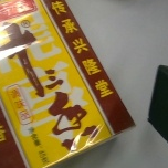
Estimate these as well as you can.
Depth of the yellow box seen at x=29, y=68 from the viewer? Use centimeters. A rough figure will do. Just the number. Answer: 10
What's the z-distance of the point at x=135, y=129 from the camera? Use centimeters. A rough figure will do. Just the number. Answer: 13
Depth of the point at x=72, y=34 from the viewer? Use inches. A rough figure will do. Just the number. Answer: 4
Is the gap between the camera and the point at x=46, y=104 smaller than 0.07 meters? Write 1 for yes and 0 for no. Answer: 0
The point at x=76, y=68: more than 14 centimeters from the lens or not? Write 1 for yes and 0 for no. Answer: 0
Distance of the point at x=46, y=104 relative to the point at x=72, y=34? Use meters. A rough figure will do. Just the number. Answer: 0.04
